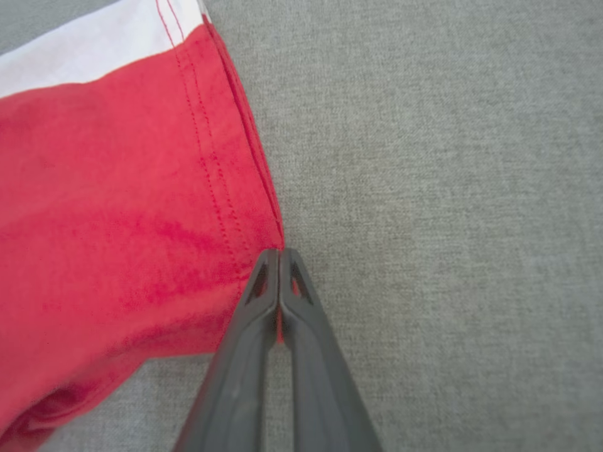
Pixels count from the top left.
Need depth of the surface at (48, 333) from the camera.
Approx. 0.102m
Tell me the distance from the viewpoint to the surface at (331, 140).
Approx. 0.110m
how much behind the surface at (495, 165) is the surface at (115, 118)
Approx. 0.022m
